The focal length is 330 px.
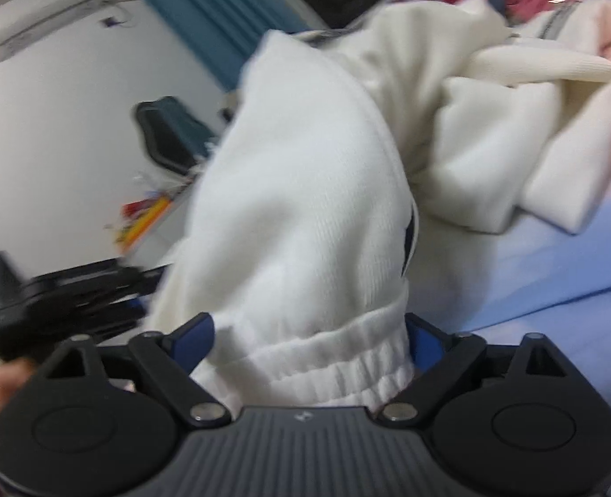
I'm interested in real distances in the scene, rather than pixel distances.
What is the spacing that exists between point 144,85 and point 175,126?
37.6 cm

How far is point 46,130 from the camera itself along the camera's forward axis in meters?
1.275

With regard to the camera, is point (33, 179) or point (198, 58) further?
point (198, 58)

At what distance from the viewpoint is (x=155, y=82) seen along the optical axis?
174.1cm

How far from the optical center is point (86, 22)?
4.742 ft

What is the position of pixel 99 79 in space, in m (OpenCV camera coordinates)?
(-1.238, -1.006, 1.502)

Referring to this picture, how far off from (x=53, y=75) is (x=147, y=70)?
63.6 cm

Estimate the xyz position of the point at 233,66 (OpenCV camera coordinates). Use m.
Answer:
(-0.479, -1.204, 1.914)

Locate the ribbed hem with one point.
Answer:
[330,372]

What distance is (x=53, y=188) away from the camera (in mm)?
1281

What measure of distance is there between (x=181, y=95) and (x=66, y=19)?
1.074 metres

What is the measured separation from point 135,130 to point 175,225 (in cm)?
79.8

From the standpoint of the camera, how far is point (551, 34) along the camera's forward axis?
0.876 ft

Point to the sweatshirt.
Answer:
(309, 193)

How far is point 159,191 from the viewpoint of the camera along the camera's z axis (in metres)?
1.437

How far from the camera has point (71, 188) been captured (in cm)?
134.3

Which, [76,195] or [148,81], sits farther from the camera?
[148,81]

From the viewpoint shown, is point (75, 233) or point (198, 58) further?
point (198, 58)

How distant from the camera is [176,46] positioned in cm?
187.1
